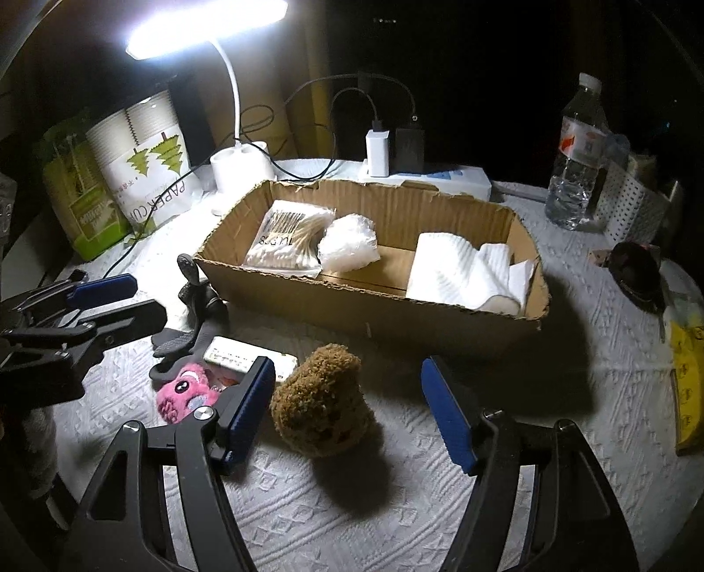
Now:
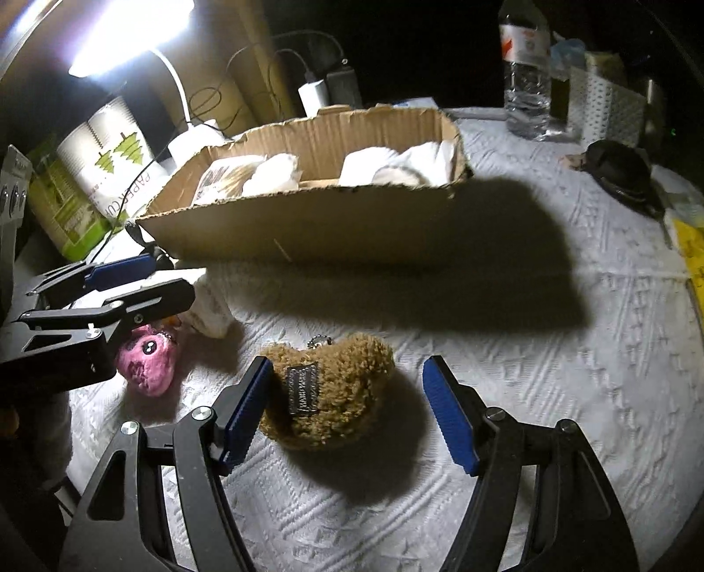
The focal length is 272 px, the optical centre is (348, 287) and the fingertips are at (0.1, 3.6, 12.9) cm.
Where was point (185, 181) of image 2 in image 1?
[243, 217]
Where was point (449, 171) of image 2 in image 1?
[527, 290]
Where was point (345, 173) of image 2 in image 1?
[420, 254]
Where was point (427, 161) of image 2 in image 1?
[502, 266]
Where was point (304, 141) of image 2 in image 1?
[380, 207]
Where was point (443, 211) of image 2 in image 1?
[527, 334]
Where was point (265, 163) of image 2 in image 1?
[338, 220]
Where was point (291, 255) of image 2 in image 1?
[372, 334]
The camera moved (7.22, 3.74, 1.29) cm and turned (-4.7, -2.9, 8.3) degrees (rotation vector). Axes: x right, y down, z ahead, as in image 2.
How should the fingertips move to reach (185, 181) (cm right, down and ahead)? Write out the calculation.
Same point in image 1: (243, 217)
Lens distortion: too large to triangulate
Depth by eye ~ 23.9 cm
Right of the camera ~ -17.6 cm
Down from the camera ~ -11.4 cm
Offset = (right, down, depth) - fingertips = (-17.6, -11.4, 23.9) - (0.1, 3.6, 12.9) = (-17.7, -15.0, 11.0) cm
If I closed now, would that point be between the fingertips? no
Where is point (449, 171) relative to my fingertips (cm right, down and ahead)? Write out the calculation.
Same point in image 1: (527, 290)
Lens distortion: too large to triangulate
Depth by eye ~ 14.1 cm
Right of the camera ~ 5.9 cm
Down from the camera ~ -6.8 cm
Offset = (right, down, depth) - fingertips = (5.9, -6.8, 14.1) - (0.1, 3.6, 12.9) = (5.8, -10.4, 1.2) cm
If I closed now, would that point be between the fingertips? no
